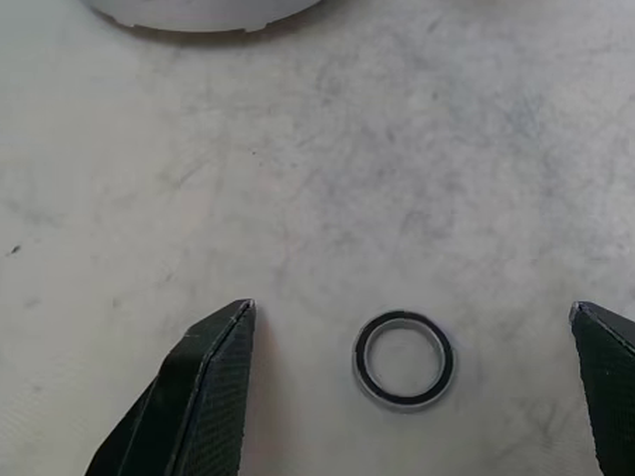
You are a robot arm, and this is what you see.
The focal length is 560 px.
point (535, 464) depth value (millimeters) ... 97
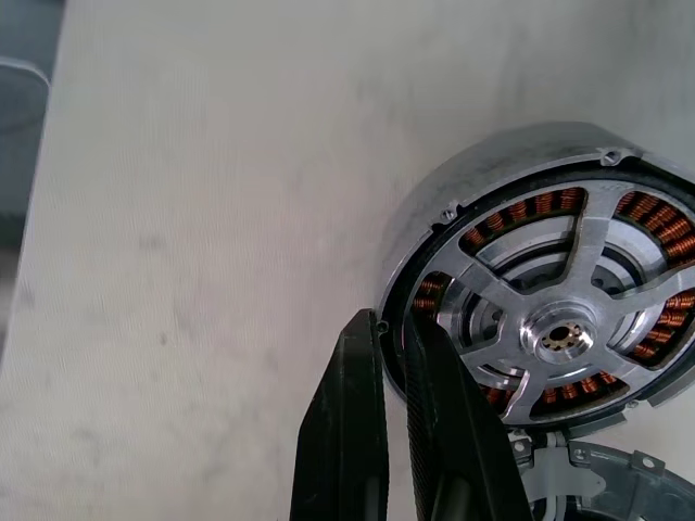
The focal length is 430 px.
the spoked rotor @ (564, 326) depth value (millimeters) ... 102
